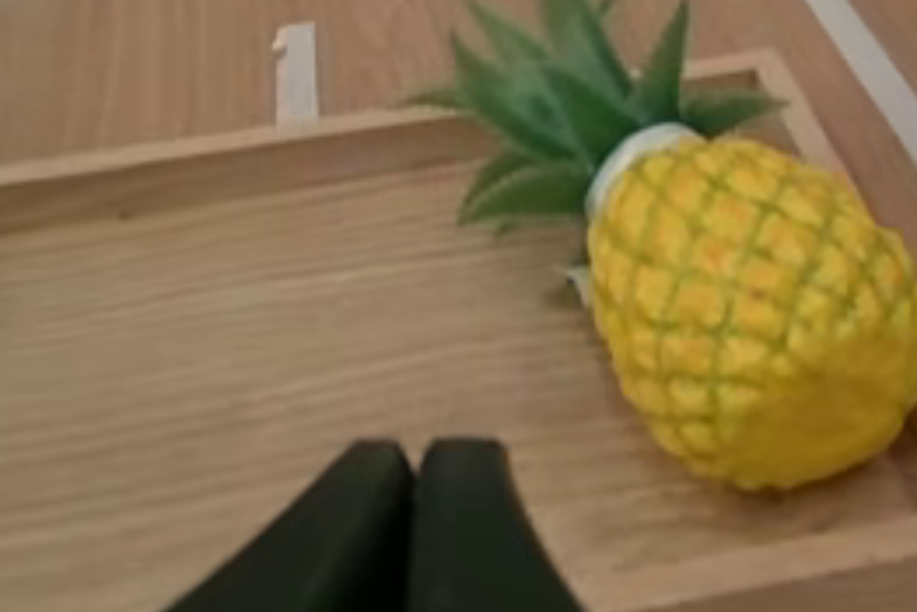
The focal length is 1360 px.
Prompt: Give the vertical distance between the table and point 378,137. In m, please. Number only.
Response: 0.019

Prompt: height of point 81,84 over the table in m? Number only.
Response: 0.000

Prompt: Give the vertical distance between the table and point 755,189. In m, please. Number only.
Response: 0.065

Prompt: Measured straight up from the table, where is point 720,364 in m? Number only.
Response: 0.051

